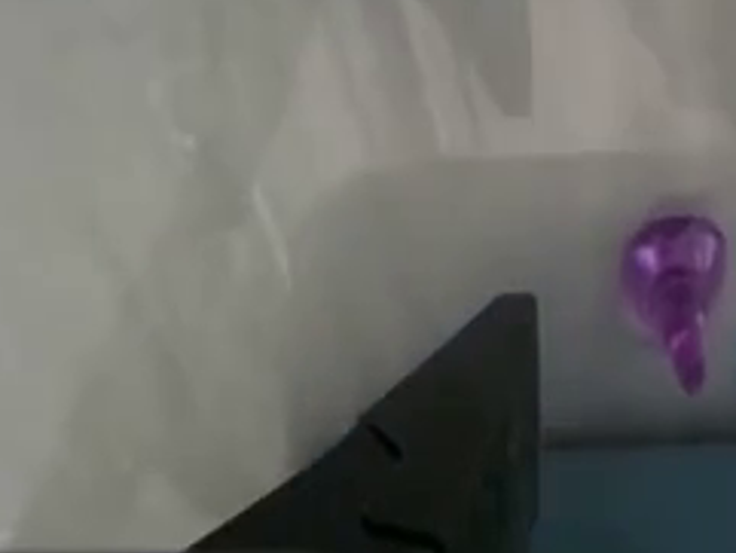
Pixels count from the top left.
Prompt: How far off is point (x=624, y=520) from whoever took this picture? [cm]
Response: Approximately 13.5 cm

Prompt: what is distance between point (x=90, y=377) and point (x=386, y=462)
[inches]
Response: Approximately 4.0 in

